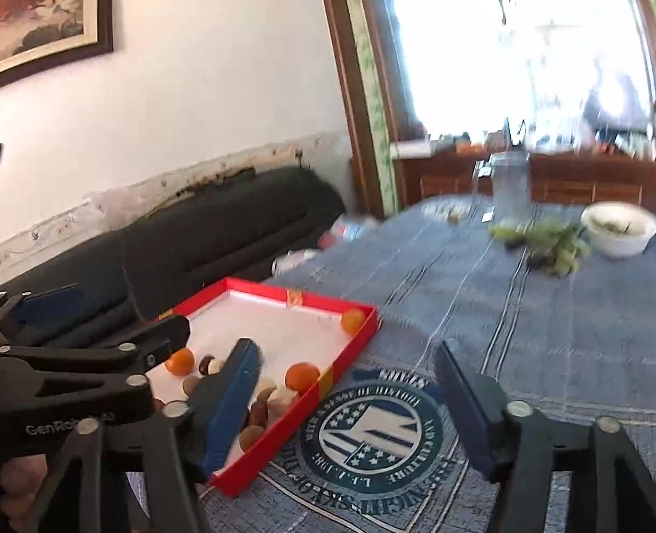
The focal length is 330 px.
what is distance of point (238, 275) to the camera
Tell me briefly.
From where the picture was taken, point (238, 275) is about 115.0 cm away.
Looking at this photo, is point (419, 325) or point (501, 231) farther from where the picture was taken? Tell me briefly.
Of point (419, 325) and point (501, 231), the one with the larger depth is point (501, 231).
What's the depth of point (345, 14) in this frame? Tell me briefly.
Point (345, 14) lies at roughly 136.0 cm from the camera.
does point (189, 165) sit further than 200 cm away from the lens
no
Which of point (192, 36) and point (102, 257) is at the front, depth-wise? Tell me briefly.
Comparing point (192, 36) and point (102, 257), the smaller distance from the camera belongs to point (102, 257).
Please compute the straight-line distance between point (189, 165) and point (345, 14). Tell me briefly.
A straight line from point (189, 165) to point (345, 14) would be 112.7 cm long.
